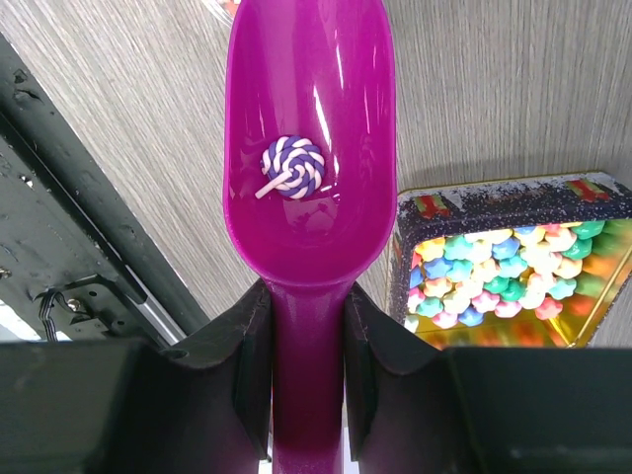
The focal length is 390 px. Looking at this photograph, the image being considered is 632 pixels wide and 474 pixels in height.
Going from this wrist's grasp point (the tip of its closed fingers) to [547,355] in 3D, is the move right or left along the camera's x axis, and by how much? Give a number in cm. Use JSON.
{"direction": "right", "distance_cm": 2.3}

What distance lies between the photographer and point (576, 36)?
0.226 m

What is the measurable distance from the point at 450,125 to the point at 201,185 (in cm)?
17.5

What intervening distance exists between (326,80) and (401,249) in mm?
160

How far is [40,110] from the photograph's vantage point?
247 millimetres

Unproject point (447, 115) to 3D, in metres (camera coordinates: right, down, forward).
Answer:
(0.085, -0.079, 0.252)

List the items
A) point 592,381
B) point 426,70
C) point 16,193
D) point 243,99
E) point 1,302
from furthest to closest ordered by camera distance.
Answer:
point 1,302 > point 16,193 > point 426,70 > point 243,99 > point 592,381

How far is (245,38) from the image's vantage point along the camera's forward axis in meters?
0.130

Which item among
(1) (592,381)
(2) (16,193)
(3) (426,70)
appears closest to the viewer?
(1) (592,381)

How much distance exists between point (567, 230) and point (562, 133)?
0.264 ft

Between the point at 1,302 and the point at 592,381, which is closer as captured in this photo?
the point at 592,381

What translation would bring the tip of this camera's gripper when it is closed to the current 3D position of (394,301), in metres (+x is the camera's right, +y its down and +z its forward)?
(0.064, 0.034, 0.160)

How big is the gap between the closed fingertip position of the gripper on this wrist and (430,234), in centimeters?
12.4

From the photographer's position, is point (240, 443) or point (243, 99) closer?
point (240, 443)

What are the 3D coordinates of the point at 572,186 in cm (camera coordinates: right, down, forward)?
(18.1, -3.6, 27.3)

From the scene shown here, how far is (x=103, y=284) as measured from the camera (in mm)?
321

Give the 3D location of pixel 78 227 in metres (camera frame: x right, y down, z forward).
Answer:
(-0.179, -0.007, 0.287)

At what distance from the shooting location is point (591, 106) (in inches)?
10.01

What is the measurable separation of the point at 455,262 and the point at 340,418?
22.2 cm

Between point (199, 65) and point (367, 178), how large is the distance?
0.484 ft

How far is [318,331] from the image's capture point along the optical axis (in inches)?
4.60

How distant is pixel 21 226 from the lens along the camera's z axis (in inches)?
11.03

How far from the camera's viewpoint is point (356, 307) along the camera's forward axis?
10.6cm

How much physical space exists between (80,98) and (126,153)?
1.58 inches

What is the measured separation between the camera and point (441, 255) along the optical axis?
11.93 inches

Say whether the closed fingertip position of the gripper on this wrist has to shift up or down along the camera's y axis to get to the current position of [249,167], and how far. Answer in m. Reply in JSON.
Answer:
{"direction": "up", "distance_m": 0.042}

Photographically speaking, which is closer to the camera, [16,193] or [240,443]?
[240,443]
